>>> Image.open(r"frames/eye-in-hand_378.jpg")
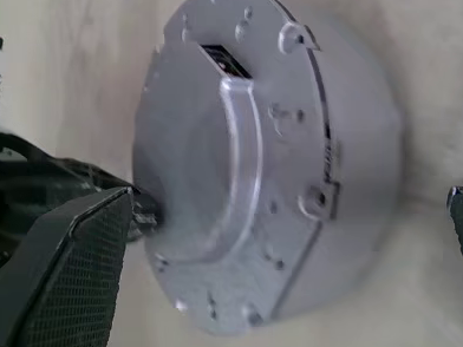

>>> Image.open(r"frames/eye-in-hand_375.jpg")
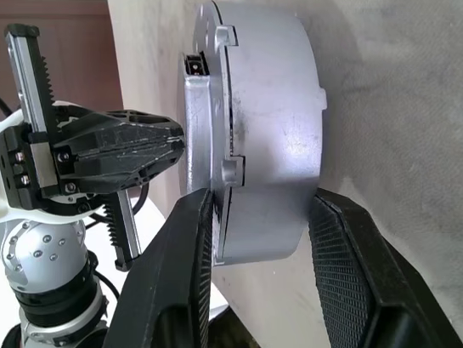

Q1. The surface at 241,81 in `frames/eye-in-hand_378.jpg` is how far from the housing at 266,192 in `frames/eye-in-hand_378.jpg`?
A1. Close to 2.7 centimeters.

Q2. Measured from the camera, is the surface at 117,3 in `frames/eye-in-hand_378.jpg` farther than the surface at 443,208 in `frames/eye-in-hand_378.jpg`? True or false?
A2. True.

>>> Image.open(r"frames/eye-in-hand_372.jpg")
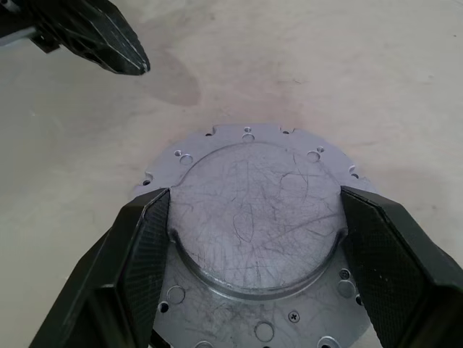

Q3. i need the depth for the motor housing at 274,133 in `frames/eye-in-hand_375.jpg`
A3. 8.2 centimeters.

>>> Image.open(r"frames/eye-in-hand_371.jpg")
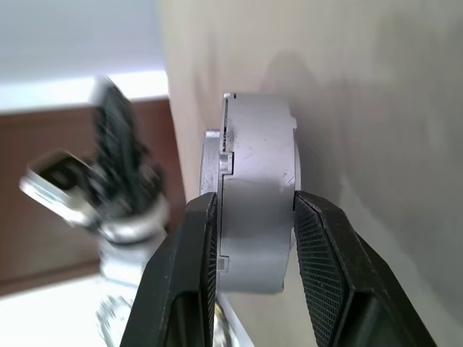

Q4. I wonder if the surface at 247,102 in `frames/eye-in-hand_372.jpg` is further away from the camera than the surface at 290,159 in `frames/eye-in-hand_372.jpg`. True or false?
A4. True.

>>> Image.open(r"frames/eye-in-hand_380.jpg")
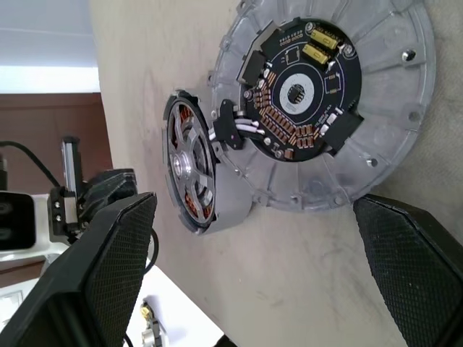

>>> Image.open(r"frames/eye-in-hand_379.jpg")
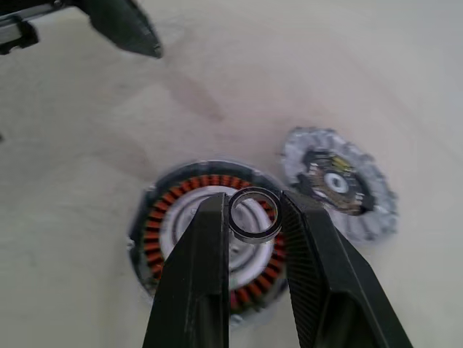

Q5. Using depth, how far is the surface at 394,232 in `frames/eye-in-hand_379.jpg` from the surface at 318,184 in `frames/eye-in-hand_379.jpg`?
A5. I get 5.6 centimeters.

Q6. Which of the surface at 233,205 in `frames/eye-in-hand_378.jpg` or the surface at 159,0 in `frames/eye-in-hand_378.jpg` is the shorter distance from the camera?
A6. I'd say the surface at 233,205 in `frames/eye-in-hand_378.jpg`.

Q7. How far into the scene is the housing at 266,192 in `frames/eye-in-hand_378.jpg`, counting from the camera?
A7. Maybe 10.9 centimeters.

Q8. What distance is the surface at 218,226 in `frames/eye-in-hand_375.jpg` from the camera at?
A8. It's 9.7 centimeters away.

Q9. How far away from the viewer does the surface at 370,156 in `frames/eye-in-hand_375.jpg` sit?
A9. Estimated at 10.4 centimeters.

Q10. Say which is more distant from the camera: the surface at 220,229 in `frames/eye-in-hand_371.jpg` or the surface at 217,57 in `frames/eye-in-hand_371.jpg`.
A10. the surface at 217,57 in `frames/eye-in-hand_371.jpg`

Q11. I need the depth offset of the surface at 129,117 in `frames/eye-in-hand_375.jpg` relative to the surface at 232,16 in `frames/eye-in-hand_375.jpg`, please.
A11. It's 5.0 centimeters farther away.

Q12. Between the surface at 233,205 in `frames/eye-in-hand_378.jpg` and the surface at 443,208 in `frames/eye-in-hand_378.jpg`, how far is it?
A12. Around 4.9 centimeters.

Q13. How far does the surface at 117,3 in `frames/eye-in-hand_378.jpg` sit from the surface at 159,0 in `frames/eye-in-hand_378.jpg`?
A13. About 4.6 centimeters.

